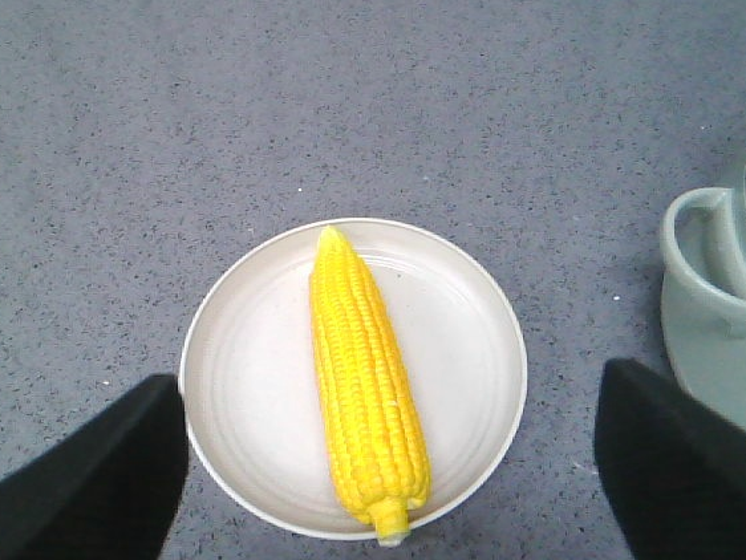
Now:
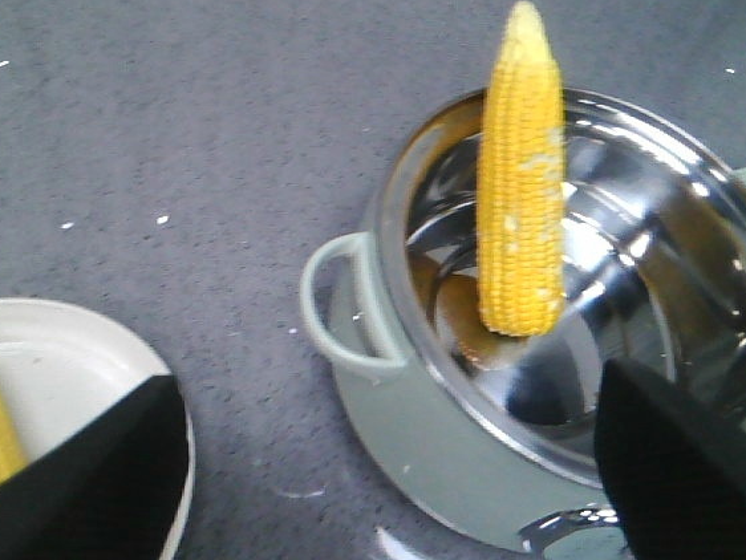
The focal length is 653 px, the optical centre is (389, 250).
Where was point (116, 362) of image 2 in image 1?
[460, 289]
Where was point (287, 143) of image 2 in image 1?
[619, 132]
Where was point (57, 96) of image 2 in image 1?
[423, 78]
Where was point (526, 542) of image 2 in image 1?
out of view
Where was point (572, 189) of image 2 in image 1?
out of view
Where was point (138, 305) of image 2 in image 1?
[478, 250]
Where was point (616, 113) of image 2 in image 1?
out of view
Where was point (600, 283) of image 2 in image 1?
out of view
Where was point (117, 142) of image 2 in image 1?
[468, 118]
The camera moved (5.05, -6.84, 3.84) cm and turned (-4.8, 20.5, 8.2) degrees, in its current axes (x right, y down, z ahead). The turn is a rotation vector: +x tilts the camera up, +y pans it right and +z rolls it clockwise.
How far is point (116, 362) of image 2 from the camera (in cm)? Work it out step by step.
In image 1: (460, 289)
Lens distortion: small
Without the rotation = (460, 289) rotated by (4.8, -20.5, -8.2) degrees = (224, 241)
Parallax in y = 241 - 362 = -121 px
Pixels from centre = 241 - 250 = -9 px
Depth = (focal length * move down - pixels from centre * move ahead) / parallax = (653 * (-6.84) - (-9) * 3.84) / (-121) = (-4466.52 - (-34.56)) / (-121) = -4431.96 / (-121) = 36.6 cm
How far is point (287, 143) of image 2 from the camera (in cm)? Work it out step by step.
In image 1: (619, 132)
Lens distortion: small
Without the rotation = (619, 132) rotated by (4.8, -20.5, -8.2) degrees = (357, 68)
Parallax in y = 68 - 143 = -75 px
Pixels from centre = 68 - 250 = -182 px
Depth = (focal length * move down - pixels from centre * move ahead) / parallax = (653 * (-6.84) - (-182) * 3.84) / (-75) = (-4466.52 - (-698.88)) / (-75) = -3767.64 / (-75) = 50.2 cm
